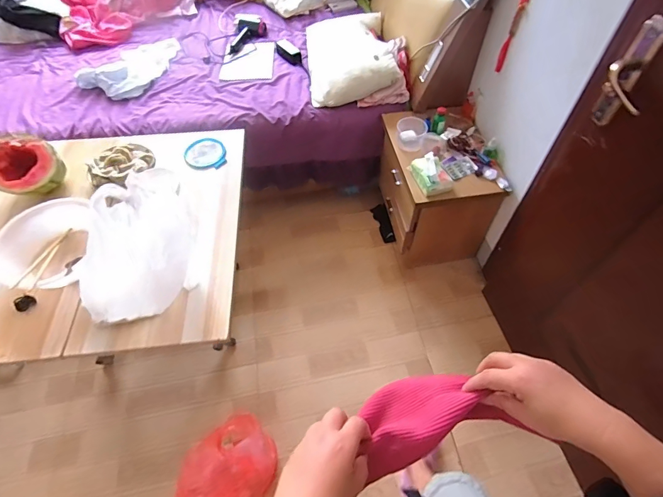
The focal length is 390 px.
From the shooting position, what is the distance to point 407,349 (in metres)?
1.35

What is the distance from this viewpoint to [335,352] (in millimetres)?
1386

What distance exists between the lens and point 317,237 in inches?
66.94

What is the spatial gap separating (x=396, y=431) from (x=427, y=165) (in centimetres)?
87.9

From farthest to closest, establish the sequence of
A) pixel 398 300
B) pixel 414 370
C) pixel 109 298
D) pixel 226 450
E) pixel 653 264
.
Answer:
pixel 398 300, pixel 414 370, pixel 226 450, pixel 653 264, pixel 109 298

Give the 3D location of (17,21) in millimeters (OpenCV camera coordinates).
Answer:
(-1260, -923, 1618)

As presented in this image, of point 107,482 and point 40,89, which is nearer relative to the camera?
point 107,482

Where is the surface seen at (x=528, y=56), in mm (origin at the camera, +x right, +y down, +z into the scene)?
(568, -552, 1028)

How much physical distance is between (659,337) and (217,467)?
1.31m

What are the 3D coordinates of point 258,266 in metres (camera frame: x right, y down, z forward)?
(-0.293, 0.071, 1.622)

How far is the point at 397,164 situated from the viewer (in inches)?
52.25

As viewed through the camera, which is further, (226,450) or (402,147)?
(402,147)

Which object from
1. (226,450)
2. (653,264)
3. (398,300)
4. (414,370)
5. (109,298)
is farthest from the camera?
(398,300)

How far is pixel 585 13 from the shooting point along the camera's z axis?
80.4 cm

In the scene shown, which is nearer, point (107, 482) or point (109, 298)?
point (109, 298)

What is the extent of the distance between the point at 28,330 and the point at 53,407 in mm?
588

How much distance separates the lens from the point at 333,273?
64.19 inches

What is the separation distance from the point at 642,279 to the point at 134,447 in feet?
5.17

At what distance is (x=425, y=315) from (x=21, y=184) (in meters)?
1.27

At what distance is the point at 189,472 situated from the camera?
113.7 centimetres

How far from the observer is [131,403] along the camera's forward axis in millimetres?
1323

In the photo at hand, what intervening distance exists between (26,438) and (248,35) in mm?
1647

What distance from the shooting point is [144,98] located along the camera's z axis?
4.717ft
